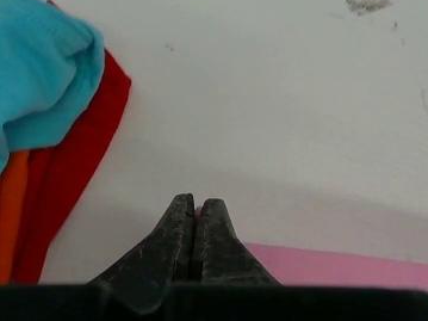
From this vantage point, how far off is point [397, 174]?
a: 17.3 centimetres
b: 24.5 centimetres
b

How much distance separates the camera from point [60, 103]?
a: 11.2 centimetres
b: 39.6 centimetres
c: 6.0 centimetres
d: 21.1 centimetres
d

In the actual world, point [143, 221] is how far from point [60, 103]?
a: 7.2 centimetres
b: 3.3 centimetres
a

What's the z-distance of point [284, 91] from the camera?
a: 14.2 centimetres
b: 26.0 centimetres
b

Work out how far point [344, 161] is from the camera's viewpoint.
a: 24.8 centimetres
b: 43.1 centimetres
a

